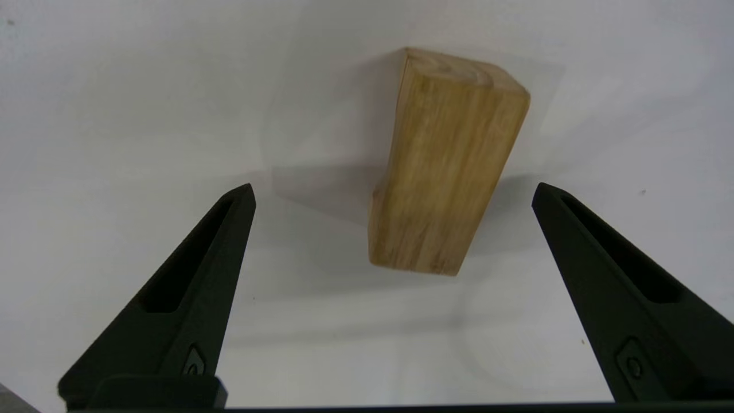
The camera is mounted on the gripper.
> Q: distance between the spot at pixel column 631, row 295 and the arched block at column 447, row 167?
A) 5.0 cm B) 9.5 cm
A) 5.0 cm
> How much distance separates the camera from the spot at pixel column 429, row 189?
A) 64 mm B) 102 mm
B) 102 mm
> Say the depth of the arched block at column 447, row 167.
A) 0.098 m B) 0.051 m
A) 0.098 m
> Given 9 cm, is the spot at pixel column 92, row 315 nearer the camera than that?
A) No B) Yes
A) No
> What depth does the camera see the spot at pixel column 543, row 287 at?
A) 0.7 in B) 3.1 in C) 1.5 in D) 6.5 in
D) 6.5 in
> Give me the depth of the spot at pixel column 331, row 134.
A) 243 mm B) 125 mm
B) 125 mm
